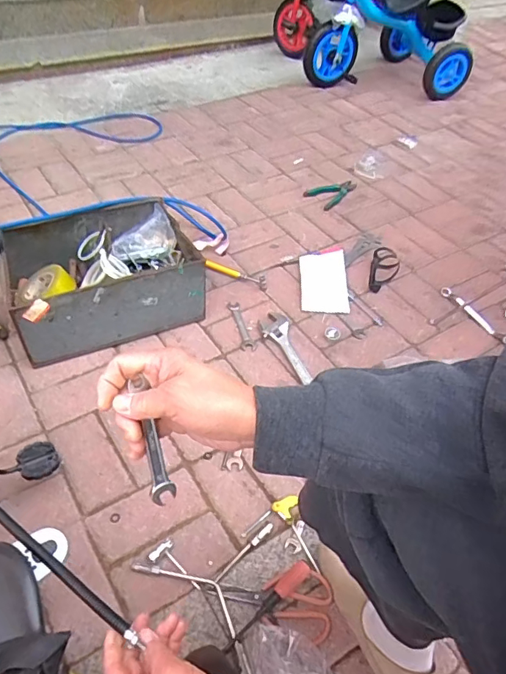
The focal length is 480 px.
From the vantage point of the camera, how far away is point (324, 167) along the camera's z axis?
1604mm

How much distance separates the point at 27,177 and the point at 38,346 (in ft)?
2.35

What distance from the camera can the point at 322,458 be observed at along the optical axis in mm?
349

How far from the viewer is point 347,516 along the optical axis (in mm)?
450

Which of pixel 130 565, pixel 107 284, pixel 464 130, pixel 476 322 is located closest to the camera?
pixel 130 565

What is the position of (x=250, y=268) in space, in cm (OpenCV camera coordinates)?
(-0.7, -17.7, 127.0)

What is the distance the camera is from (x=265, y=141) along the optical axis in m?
1.68

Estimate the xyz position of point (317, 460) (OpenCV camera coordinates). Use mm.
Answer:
(48, 92, 353)

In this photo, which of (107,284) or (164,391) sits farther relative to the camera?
(107,284)

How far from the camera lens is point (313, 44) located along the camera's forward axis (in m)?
1.90

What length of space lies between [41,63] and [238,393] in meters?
1.96

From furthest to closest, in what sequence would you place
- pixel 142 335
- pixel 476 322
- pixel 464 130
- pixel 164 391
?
pixel 464 130 > pixel 476 322 > pixel 142 335 > pixel 164 391

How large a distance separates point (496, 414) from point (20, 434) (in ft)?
2.68

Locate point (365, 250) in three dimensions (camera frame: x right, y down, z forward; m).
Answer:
(0.305, -0.234, 1.338)

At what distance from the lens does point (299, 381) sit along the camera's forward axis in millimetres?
1023

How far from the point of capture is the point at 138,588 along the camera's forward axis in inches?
28.19

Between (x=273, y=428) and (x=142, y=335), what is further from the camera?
(x=142, y=335)

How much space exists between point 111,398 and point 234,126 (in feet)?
5.18

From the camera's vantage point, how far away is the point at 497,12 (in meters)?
2.30

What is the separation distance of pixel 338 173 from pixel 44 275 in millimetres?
995

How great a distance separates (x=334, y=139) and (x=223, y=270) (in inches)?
31.58

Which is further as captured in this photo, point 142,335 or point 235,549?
point 142,335

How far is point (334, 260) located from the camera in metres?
1.26
